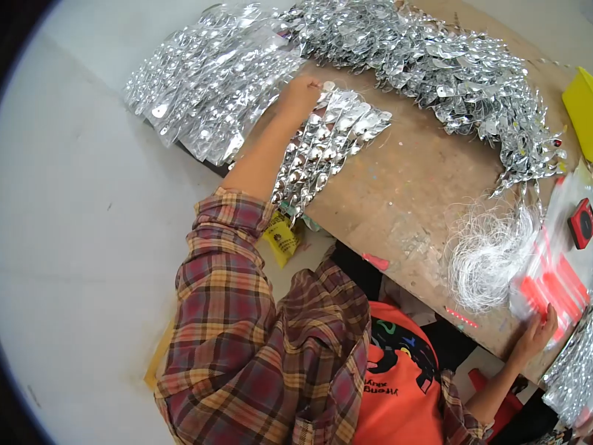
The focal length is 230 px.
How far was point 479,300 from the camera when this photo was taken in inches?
11.72

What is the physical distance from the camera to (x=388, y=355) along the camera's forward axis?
0.836 feet

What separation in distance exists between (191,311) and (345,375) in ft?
0.491

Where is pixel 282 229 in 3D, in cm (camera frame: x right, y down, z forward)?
(-6.3, 3.0, 103.2)

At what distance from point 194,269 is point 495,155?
580mm

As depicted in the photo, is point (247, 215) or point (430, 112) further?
point (430, 112)

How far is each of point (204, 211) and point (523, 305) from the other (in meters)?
0.583

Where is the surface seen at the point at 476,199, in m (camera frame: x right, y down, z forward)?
(0.345, -0.047, 0.337)

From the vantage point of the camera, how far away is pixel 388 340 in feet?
1.010

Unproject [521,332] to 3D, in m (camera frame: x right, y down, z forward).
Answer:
(0.450, 0.231, 0.248)

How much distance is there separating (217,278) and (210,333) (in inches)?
2.26

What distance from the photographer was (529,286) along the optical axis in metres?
0.251

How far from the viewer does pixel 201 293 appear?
202 mm

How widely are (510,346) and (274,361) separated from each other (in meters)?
0.476

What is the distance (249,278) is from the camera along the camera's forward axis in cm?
23.0

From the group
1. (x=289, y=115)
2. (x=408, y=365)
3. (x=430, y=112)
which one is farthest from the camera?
(x=430, y=112)

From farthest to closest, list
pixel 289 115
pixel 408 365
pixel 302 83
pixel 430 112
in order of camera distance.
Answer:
pixel 430 112, pixel 302 83, pixel 289 115, pixel 408 365

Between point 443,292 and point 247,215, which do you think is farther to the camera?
point 443,292

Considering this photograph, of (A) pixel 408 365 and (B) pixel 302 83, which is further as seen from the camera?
(B) pixel 302 83

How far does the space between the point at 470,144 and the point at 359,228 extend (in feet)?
1.015

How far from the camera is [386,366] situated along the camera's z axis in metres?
0.228

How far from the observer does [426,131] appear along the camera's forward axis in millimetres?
393

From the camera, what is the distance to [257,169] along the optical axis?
315mm
